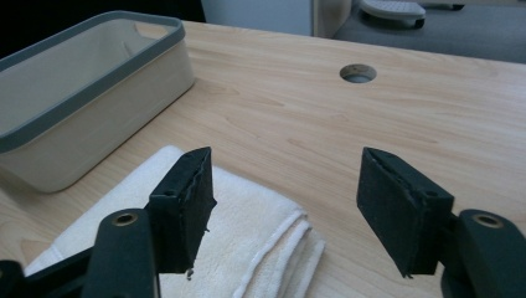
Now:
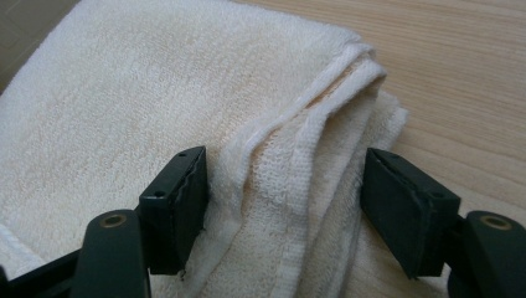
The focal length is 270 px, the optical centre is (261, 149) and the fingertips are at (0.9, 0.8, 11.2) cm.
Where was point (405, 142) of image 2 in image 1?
[325, 259]
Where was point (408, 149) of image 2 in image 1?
[327, 264]
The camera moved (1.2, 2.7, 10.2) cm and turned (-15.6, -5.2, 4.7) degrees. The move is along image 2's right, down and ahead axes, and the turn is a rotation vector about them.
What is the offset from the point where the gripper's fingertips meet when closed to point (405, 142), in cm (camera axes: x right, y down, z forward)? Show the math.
In image 1: (325, 259)
Lens distortion: small
With the camera's turn undone = (325, 259) rotated by (15.6, 5.2, -4.7) degrees = (352, 176)
Disparity in x = 352 - 405 = -53 px
Pixels from centre = 352 - 261 = 91 px
Depth = (focal length * move right - pixels from centre * move ahead) / disparity = (270 * 1.2 - 91 * 10.2) / (-53) = (324 - 928.2) / (-53) = -604.2 / (-53) = 11.4 cm
Right of the camera = (x - centre x) * depth / focal length = (405 - 261) * 11.4 / 270 = 6.1 cm
Down from the camera = (y - centre y) * depth / focal length = (142 - 149) * 11.4 / 270 = -0.3 cm
Offset = (right, down, depth) - fingertips = (6.1, -0.3, 11.4) - (0.9, 0.8, 11.2) = (5.2, -1.1, 0.2) cm
Between the fingers? no
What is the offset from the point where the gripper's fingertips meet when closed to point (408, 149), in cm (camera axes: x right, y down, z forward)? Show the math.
In image 1: (327, 264)
Lens distortion: small
With the camera's turn undone = (327, 264) rotated by (15.6, 5.2, -4.7) degrees = (354, 180)
Disparity in x = 354 - 408 = -54 px
Pixels from centre = 354 - 261 = 93 px
Depth = (focal length * move right - pixels from centre * move ahead) / disparity = (270 * 1.2 - 93 * 10.2) / (-54) = (324 - 948.6) / (-54) = -624.6 / (-54) = 11.6 cm
Right of the camera = (x - centre x) * depth / focal length = (408 - 261) * 11.6 / 270 = 6.3 cm
Down from the camera = (y - centre y) * depth / focal length = (149 - 149) * 11.6 / 270 = 0.0 cm
Offset = (right, down, depth) - fingertips = (6.3, 0.0, 11.6) - (0.9, 0.8, 11.2) = (5.4, -0.8, 0.4) cm
Between the fingers? no
